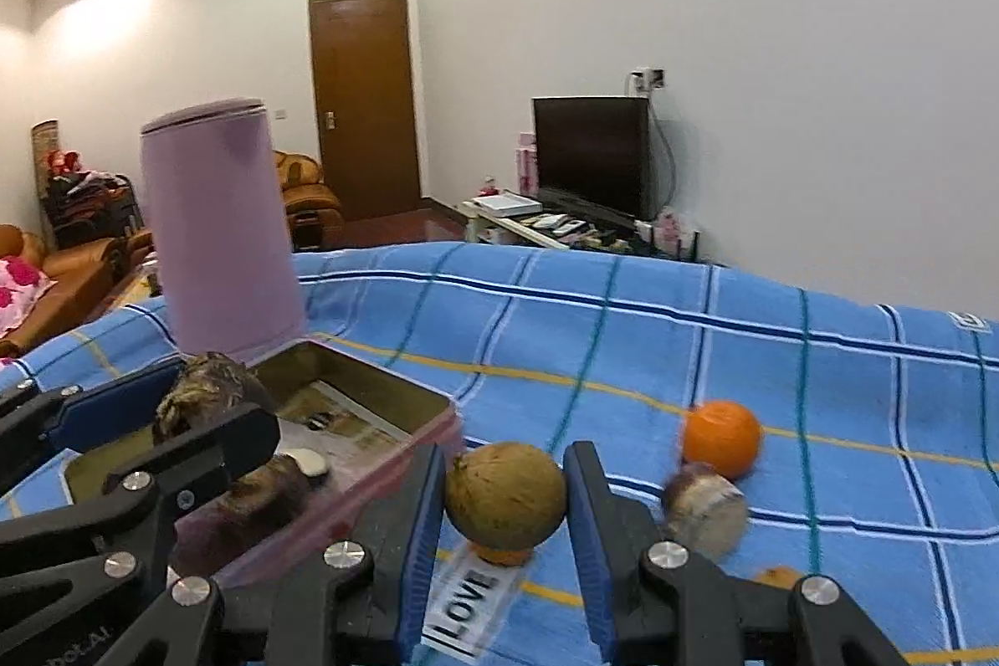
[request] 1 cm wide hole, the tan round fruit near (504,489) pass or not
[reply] nope
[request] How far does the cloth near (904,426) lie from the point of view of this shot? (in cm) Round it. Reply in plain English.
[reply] The cloth near (904,426) is at a depth of 26 cm.
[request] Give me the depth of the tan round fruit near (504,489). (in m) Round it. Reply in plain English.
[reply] Seen from the camera, the tan round fruit near (504,489) lies at a depth of 0.11 m.
